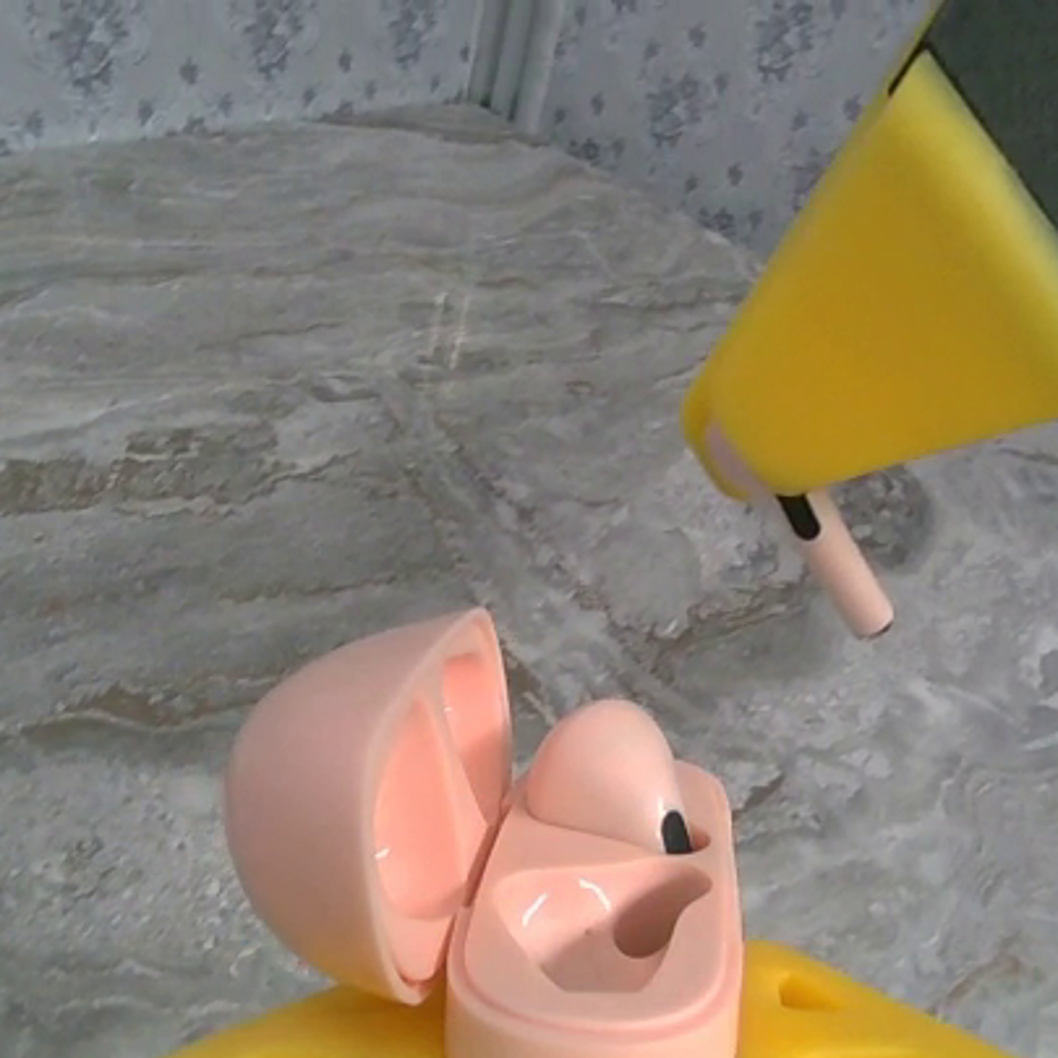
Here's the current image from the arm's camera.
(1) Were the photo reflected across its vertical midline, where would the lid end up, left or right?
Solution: right
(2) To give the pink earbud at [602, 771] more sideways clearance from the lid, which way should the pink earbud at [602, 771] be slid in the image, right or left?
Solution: right
